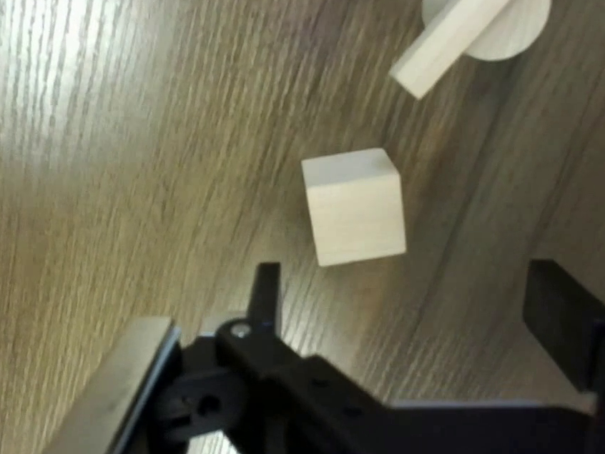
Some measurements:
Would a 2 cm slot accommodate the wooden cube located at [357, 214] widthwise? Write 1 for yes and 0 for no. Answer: 0
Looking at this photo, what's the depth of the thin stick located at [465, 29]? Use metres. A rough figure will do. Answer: 0.14 m.
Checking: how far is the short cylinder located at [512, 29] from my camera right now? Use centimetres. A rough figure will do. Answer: 15 cm.
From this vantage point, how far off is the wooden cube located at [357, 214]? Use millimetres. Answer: 169 mm.
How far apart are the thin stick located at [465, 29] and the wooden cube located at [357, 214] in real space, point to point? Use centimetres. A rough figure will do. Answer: 6 cm.
